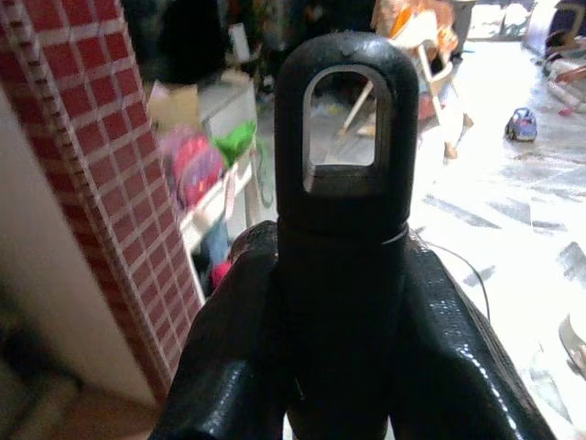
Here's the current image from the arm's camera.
Q: Checking: how far is the surface at [108, 345] from my camera right now? Measure in inches. Leave out the unit.
A: 31.2
Q: Checking: how far is the surface at [26, 148] from my camera right now? Measure in inches. Leave out the unit.
A: 19.8
Q: Checking: how far is the surface at [21, 32] from my camera right now? Measure in inches. Leave out the unit.
A: 15.9
Q: Checking: how far is the surface at [148, 375] from my camera right now? Measure in inches. Leave out the unit.
A: 31.2
Q: Checking: how far is the surface at [391, 348] from my camera right now? Measure in inches. Leave out the unit.
A: 2.6
Q: Checking: how far is the surface at [169, 267] from my camera right now? Measure in inches. Leave out the unit.
A: 28.7
Q: From the camera, how far is the surface at [482, 216]? Measure in inches. Leave out the unit.
A: 56.3
Q: Give the 3D distance separating the surface at [148, 375] and the surface at [169, 267]. Measure in inches. Leave out the unit.
A: 10.2
